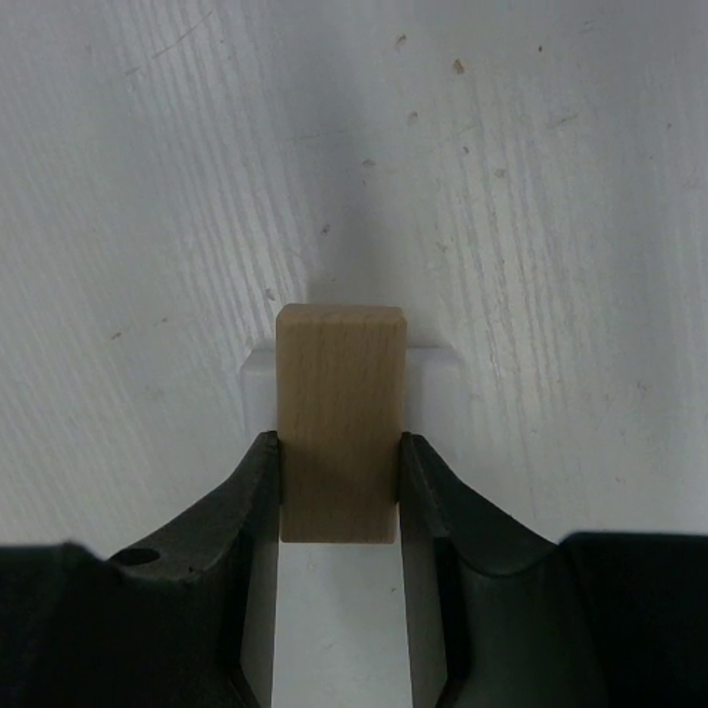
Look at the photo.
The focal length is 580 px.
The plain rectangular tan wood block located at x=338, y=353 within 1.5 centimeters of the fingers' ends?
no
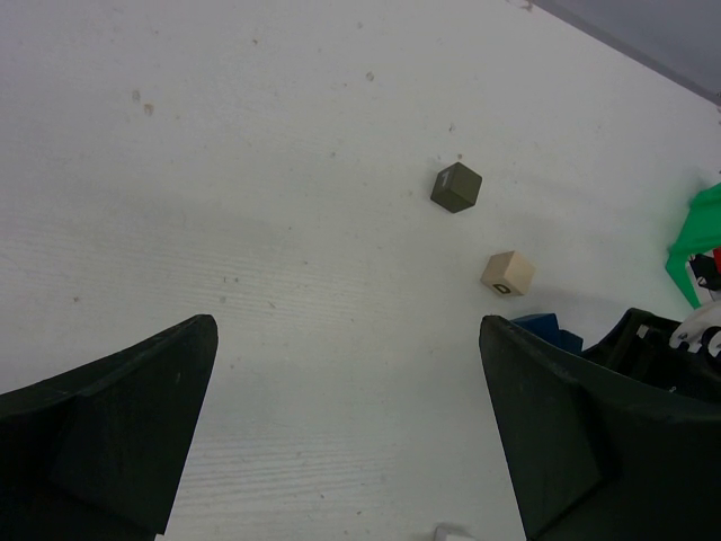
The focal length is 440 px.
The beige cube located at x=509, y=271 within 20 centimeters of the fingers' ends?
no
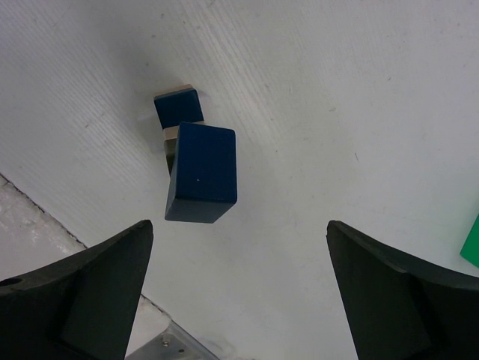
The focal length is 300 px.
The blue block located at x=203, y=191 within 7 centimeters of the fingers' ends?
yes
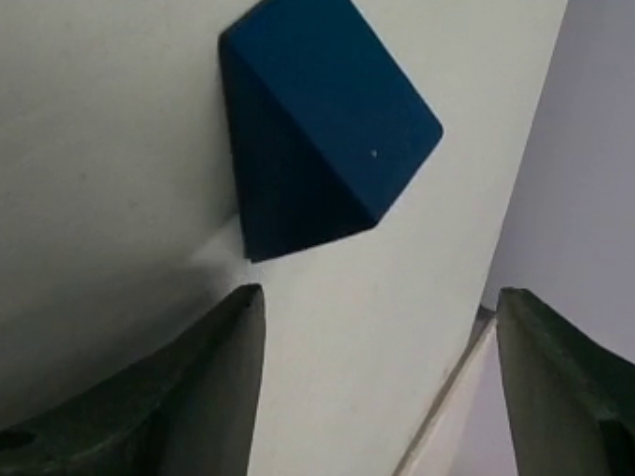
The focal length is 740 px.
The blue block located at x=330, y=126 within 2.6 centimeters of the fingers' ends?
no
